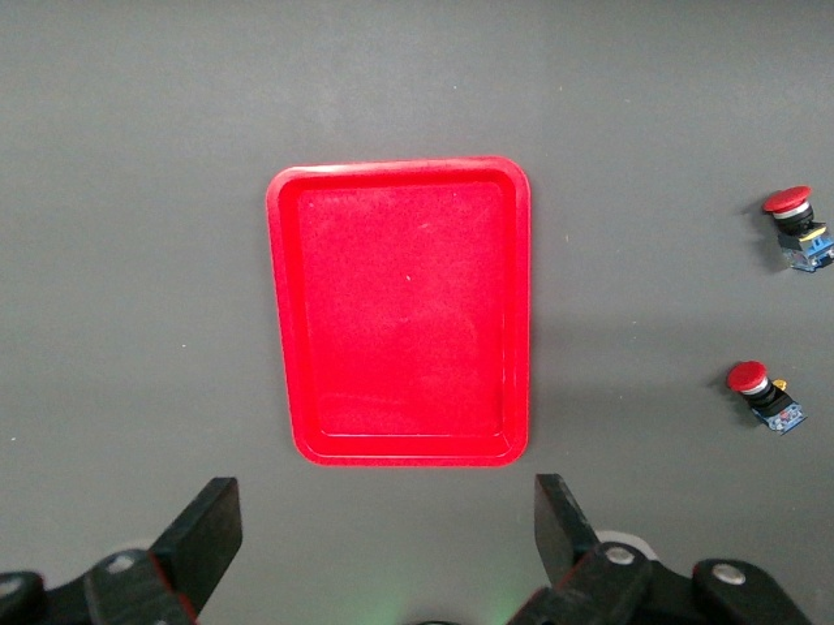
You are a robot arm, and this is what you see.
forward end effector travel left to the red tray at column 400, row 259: 38.5 centimetres
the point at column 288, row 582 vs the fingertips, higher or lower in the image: lower
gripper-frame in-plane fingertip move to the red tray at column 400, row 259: left by 1.2 centimetres / up by 9.1 centimetres
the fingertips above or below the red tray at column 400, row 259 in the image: below
